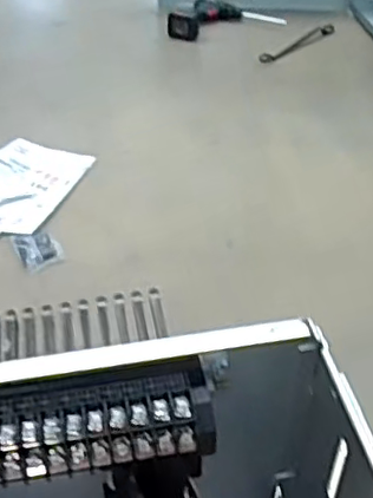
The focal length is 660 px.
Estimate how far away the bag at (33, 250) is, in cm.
121.8
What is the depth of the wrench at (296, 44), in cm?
181.7
